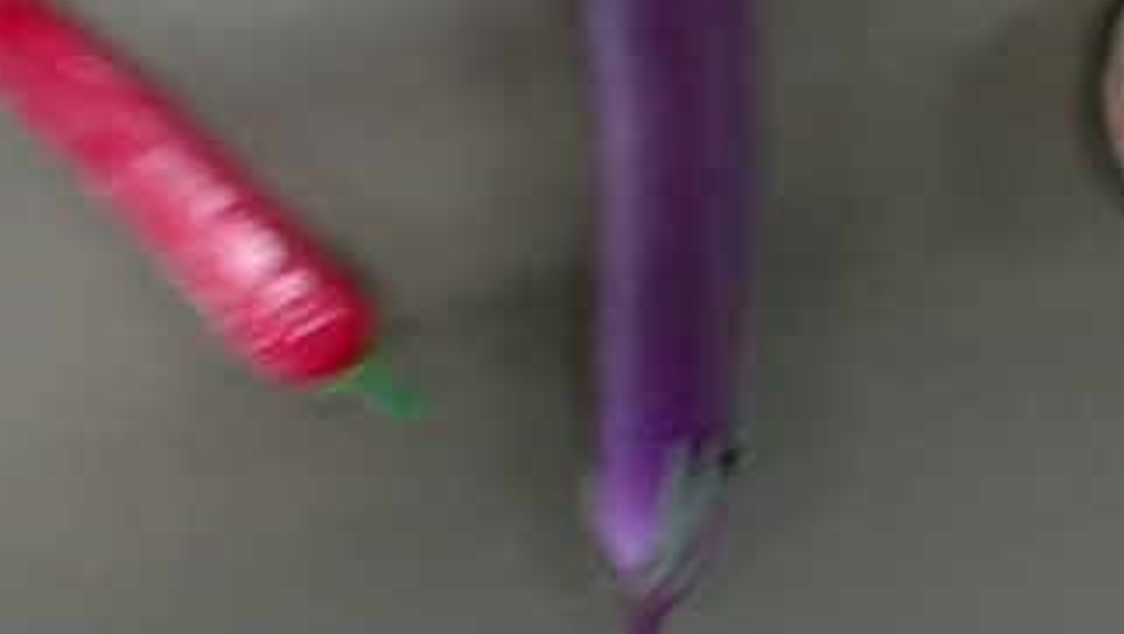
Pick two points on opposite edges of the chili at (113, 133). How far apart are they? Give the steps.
Physical span ~ 3.0 cm
Edges: (74, 174), (159, 86)
Span in pixels = sqrt((159 - 74)**2 + (174 - 86)**2) = 122 px
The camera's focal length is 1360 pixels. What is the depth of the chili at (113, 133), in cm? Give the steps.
Distance = focal length * physical span / span in pixels = 1360 * 3.0 / 122 = 33.4 cm
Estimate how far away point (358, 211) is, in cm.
35.0
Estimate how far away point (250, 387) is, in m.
0.36
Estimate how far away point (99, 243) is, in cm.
35.0
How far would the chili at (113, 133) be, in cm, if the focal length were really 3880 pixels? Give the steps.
Distance = focal length * physical span / span in pixels = 3880 * 3.0 / 122 = 95.4 cm
